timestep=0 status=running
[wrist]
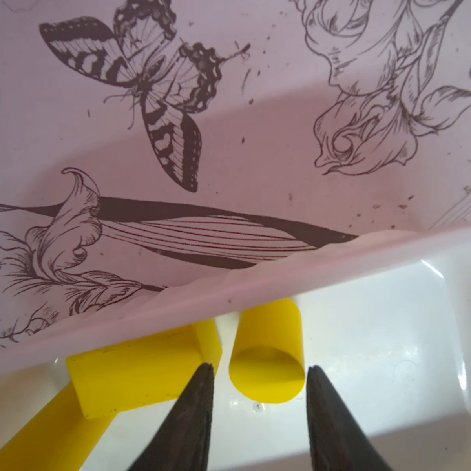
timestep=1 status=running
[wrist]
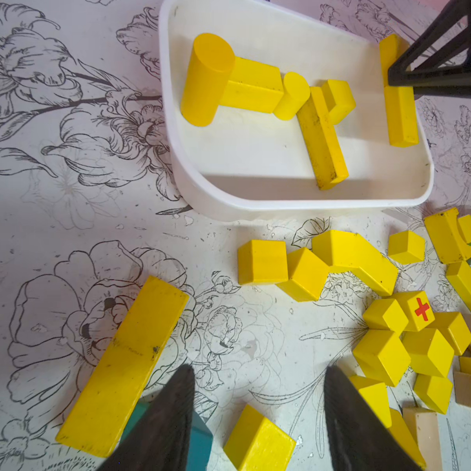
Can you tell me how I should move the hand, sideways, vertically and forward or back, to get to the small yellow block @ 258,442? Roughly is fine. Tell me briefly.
Move the gripper 0.00 meters left, 0.09 meters down and 0.03 meters forward.
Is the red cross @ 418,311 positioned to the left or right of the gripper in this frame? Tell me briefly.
That's right.
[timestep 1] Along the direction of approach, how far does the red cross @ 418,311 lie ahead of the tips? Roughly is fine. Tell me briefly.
Close to 0.13 meters.
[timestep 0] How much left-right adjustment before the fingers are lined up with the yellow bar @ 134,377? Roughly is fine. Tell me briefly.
0.05 meters left to line up with the yellow bar @ 134,377.
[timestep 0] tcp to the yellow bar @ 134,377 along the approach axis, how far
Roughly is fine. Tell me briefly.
Roughly 0.01 meters ahead of the tips.
